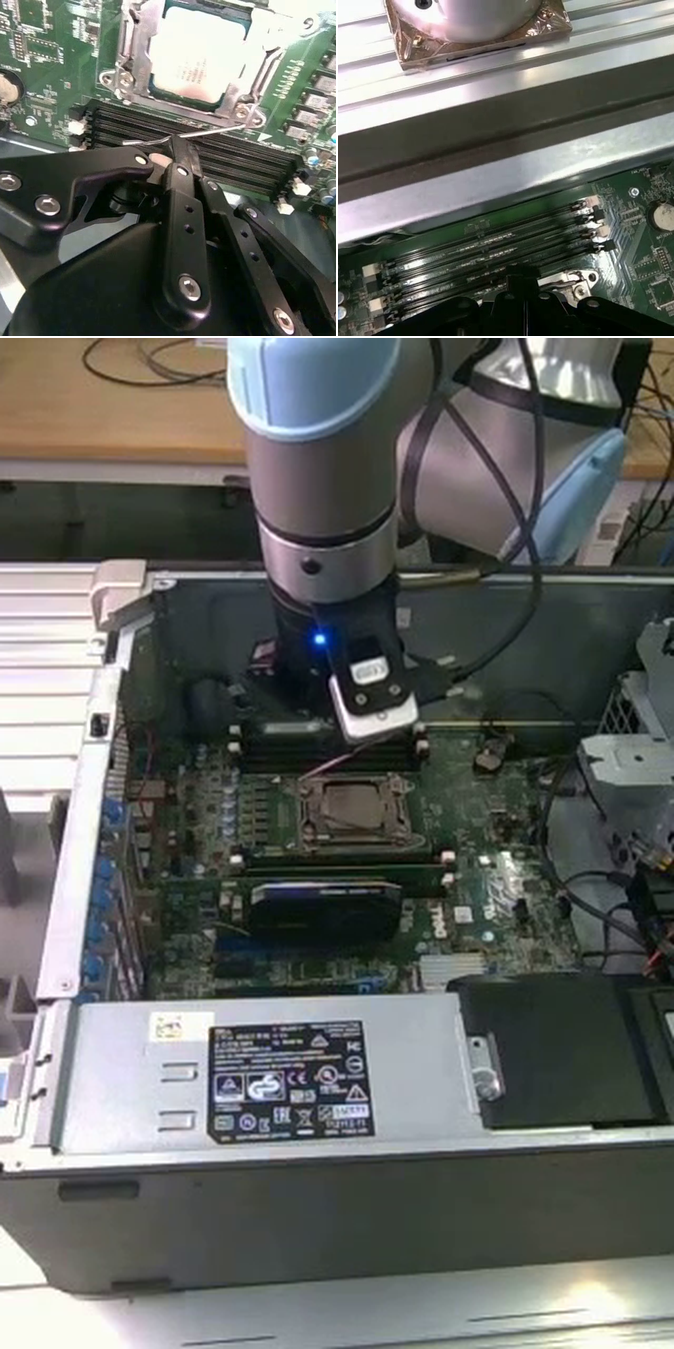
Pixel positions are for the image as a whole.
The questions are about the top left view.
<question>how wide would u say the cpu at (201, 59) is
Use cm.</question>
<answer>Around 4.8cm, I'd say.</answer>
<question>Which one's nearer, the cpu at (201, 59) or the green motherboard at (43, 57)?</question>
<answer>The cpu is closest.</answer>
